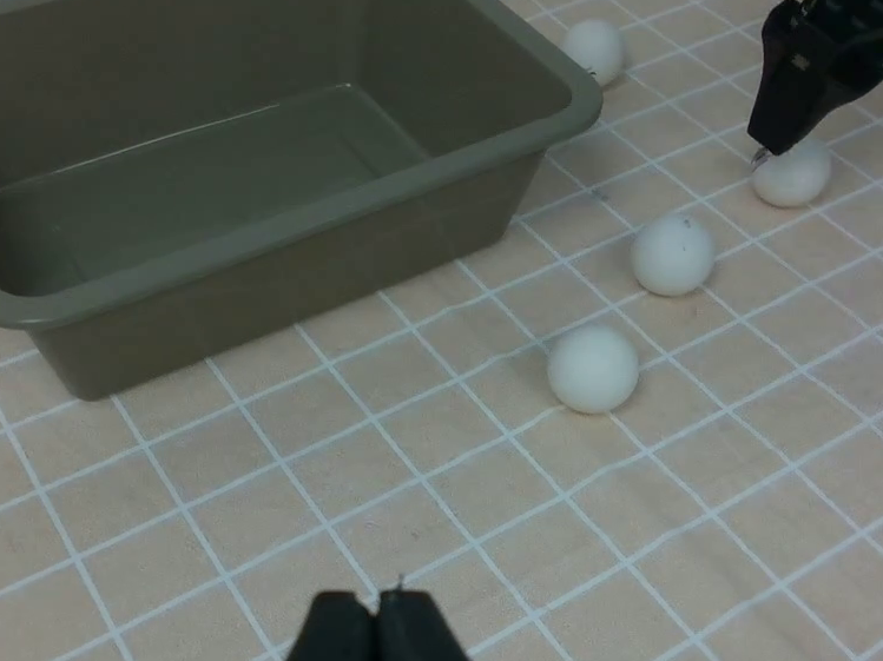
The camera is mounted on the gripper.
(1) How wide must the gripper open to fit around the white table tennis ball located at [594, 358]?
Solution: Approx. 1.6 inches
